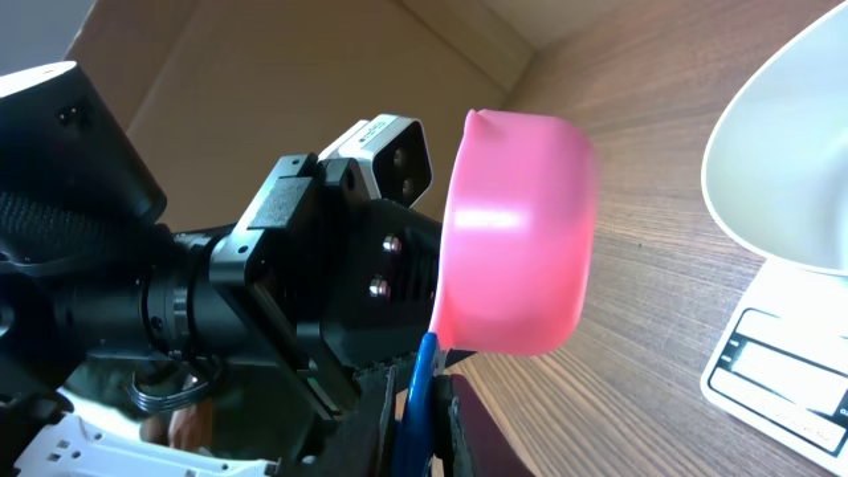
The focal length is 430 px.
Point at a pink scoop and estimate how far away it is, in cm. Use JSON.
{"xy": [520, 212], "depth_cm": 10.4}
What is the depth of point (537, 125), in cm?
11.5
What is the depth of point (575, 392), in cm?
36.5
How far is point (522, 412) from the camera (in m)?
0.41
